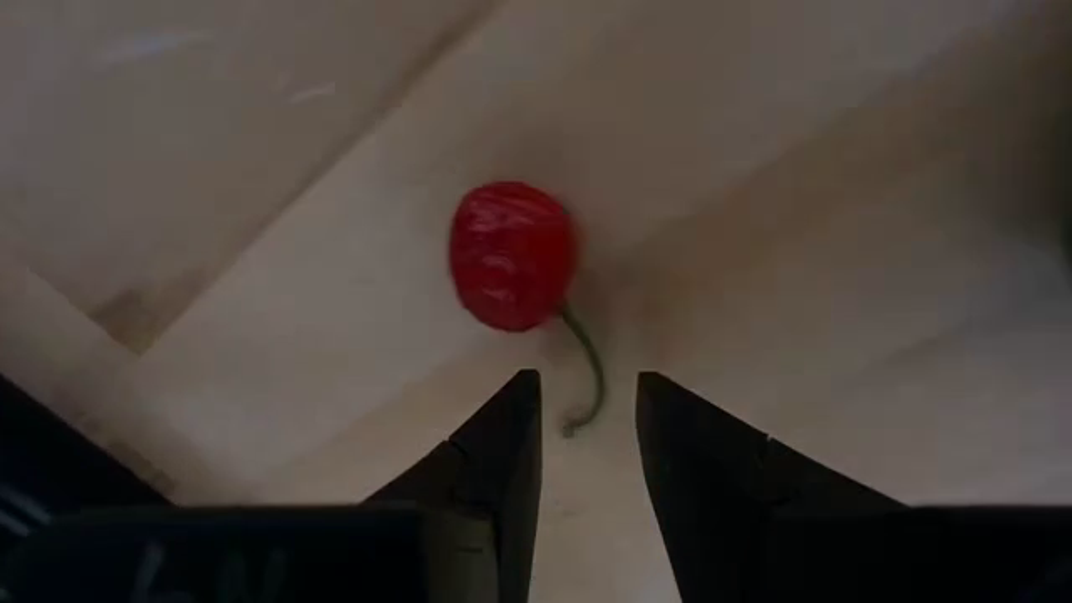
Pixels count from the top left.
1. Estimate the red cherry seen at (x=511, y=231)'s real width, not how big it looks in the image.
0.023 metres
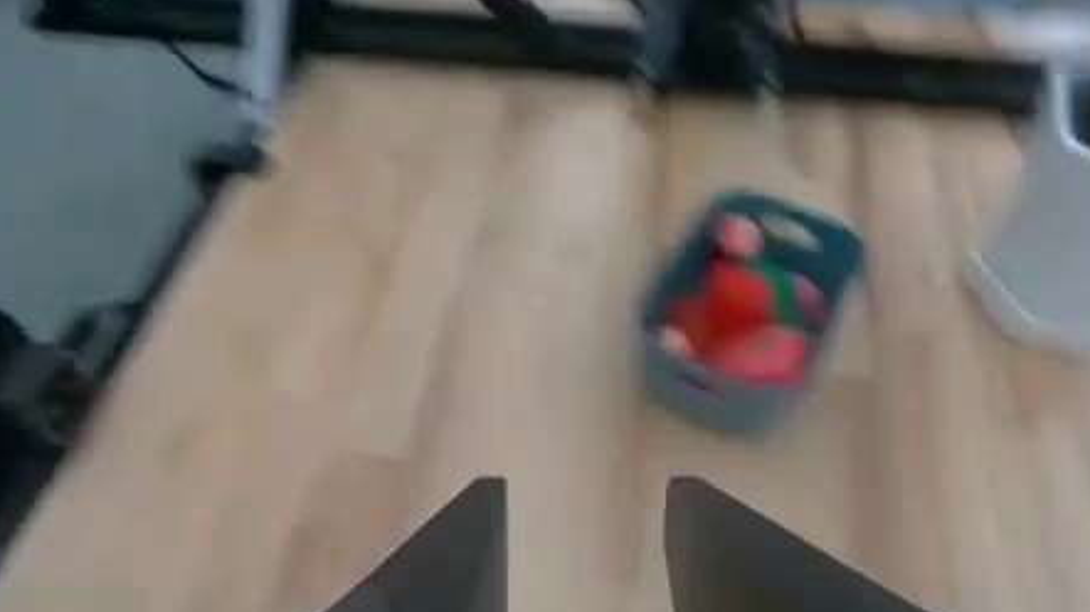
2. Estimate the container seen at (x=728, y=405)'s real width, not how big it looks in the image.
0.111 metres
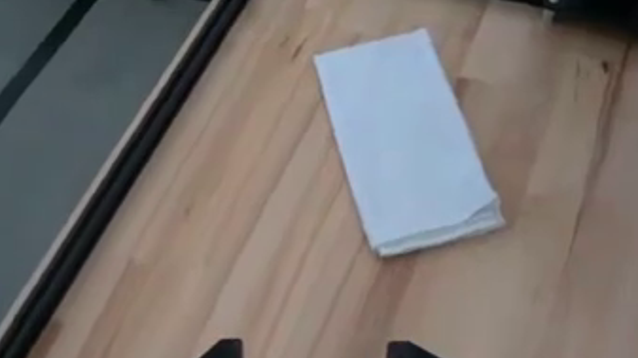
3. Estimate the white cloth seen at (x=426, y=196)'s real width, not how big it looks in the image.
0.115 metres
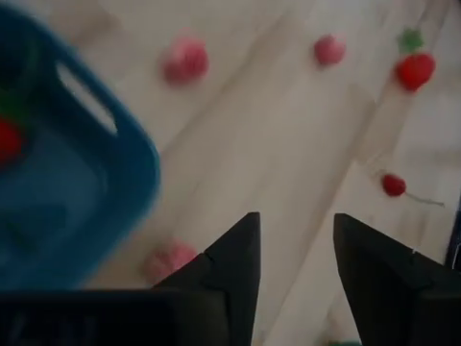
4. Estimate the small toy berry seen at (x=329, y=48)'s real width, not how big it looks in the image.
0.028 metres
